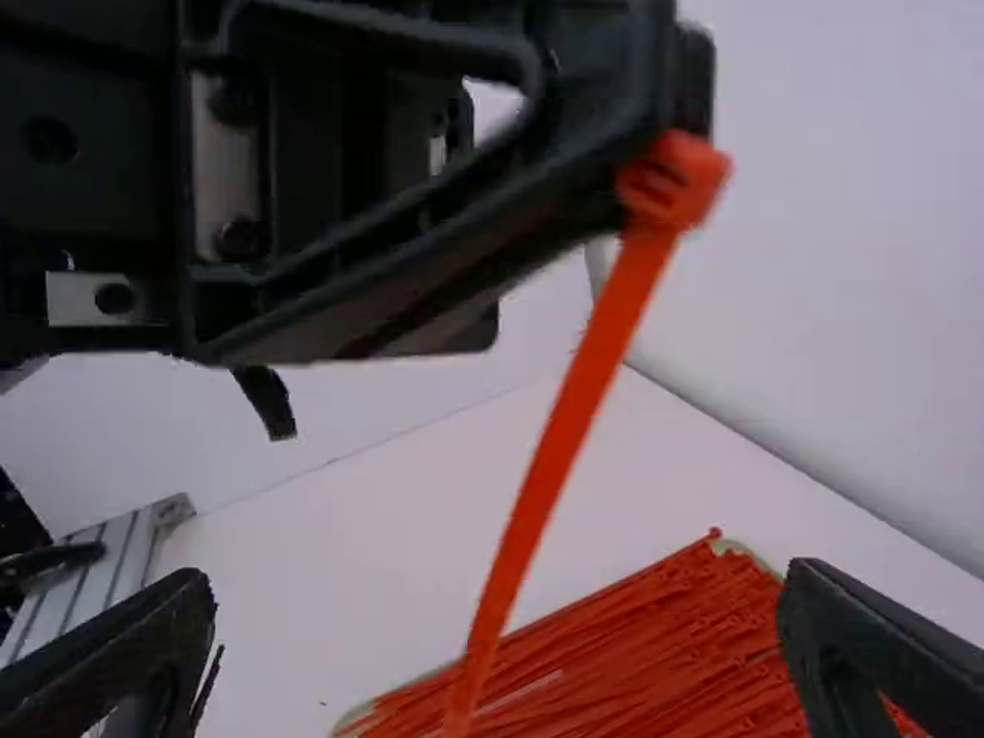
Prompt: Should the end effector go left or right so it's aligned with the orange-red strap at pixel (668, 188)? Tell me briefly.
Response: Confirmed: right.

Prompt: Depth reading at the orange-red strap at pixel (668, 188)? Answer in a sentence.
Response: It's 6.0 centimeters away.

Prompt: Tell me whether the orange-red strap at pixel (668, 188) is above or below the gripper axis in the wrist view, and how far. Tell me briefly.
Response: 6.3 centimeters up relative to the gripper axis.

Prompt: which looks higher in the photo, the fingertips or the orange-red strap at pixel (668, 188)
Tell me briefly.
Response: The orange-red strap at pixel (668, 188) is higher in the photo.

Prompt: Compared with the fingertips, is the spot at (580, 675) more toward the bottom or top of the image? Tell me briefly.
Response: The spot at (580, 675) is nearer the bottom of the image than the fingertips.

